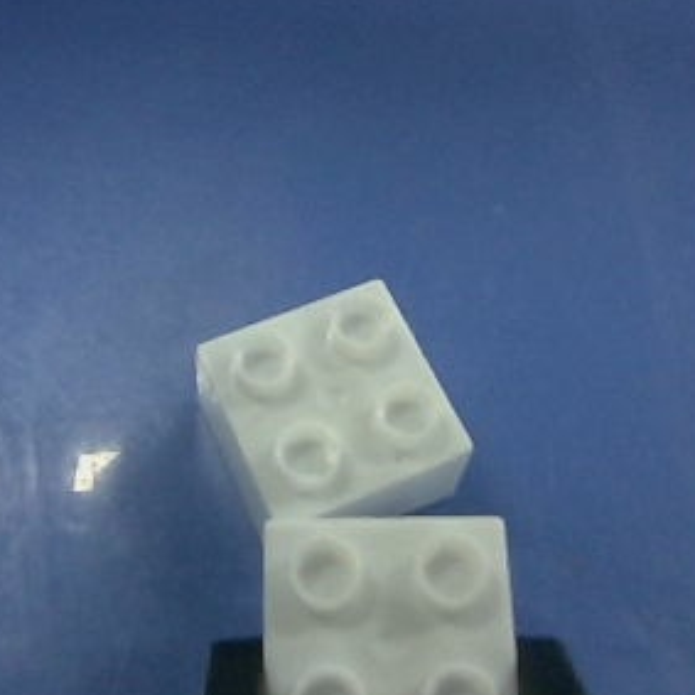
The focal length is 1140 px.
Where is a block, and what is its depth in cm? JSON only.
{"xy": [386, 607], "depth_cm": 14.5}
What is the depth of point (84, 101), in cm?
22.2
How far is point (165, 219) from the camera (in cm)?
20.9
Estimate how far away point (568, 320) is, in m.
0.202
